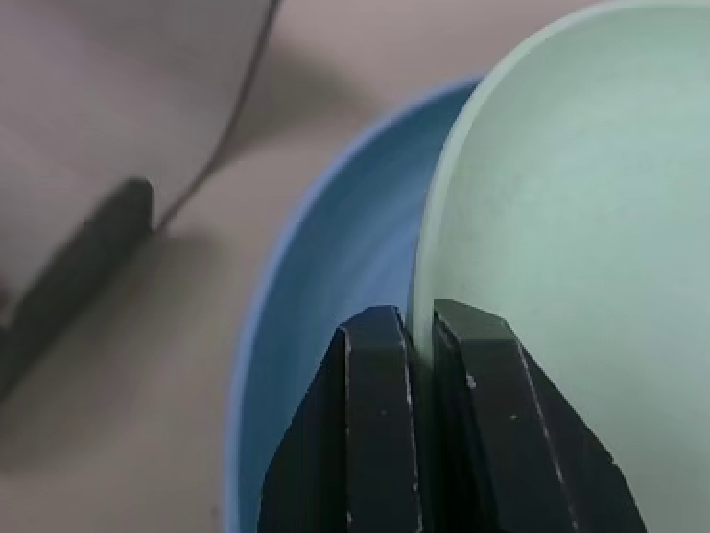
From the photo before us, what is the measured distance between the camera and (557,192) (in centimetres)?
13.9

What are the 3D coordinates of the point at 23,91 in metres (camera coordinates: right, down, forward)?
(-0.070, -0.037, 0.157)

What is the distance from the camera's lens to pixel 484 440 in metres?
0.070

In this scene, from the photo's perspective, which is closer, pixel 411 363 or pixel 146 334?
pixel 411 363

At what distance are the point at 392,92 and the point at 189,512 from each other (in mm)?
111

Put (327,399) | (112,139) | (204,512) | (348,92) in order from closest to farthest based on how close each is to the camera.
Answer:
1. (327,399)
2. (204,512)
3. (112,139)
4. (348,92)

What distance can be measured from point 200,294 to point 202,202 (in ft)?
0.069

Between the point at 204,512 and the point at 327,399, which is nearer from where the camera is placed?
the point at 327,399

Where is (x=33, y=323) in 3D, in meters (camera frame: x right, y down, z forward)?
(-0.052, 0.009, 0.120)

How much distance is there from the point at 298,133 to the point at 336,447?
0.374ft

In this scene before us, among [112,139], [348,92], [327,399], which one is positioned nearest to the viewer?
[327,399]

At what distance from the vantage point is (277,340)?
14.3 cm

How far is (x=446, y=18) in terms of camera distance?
0.689 feet

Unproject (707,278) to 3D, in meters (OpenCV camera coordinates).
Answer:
(0.070, 0.002, 0.154)

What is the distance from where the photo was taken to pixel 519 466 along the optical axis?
0.068m

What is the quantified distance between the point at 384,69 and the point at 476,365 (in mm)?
129

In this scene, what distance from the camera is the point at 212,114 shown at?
16.8 centimetres

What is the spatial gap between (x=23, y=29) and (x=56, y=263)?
7.3 centimetres

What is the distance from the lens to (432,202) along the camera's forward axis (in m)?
0.107

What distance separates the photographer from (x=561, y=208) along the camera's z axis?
0.457 feet

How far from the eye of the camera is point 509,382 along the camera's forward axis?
7.7 cm

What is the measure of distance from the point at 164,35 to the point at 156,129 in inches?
0.82

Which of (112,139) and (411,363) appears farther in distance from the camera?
(112,139)
